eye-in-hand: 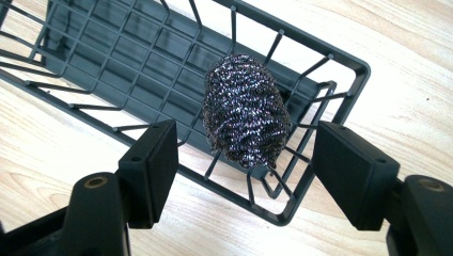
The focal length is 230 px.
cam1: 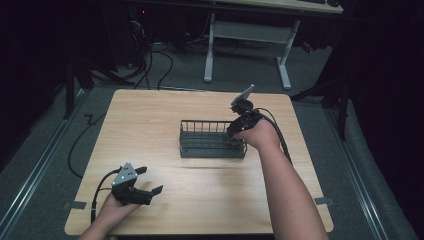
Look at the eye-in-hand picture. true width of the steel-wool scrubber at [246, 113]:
49 mm
